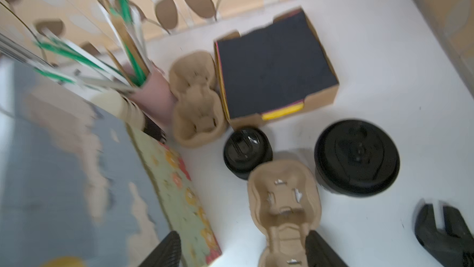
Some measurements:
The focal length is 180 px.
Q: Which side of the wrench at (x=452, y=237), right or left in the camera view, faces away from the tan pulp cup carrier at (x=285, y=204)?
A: Right.
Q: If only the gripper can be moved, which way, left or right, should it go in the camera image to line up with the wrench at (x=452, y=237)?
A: Right.
